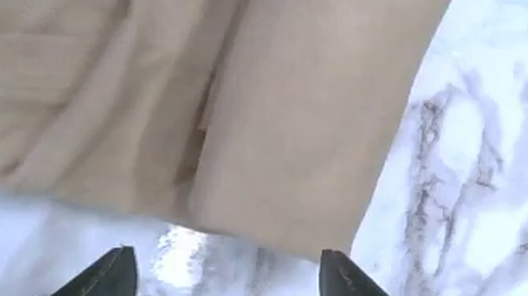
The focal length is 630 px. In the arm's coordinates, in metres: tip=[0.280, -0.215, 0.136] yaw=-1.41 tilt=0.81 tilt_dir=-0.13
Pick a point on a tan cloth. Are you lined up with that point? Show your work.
Tan cloth: at (94, 55)
Spot straight below the gripper: (160, 202)
Offset right in the picture ~ -0.024 m
Offset up in the picture ~ 0.058 m
Picture right, in the arm's axes = (cos(yaw), sin(yaw)) = (cos(-1.41), sin(-1.41)) = (0.160, -0.987)
Picture up, in the arm's axes = (-sin(yaw), cos(yaw)) = (0.987, 0.160)
Move = offset right * picture right + offset up * picture up = -0.024 * (0.160, -0.987) + 0.058 * (0.987, 0.160) = (0.053, 0.033) m
New position = tip + move = (0.280, -0.215) + (0.053, 0.033) = (0.333, -0.182) m
Distance to move = sqrt(0.053**2 + 0.033**2) = 0.062 m
Lined up (within 0.02 m)? 0.062 >= 0.02, so no
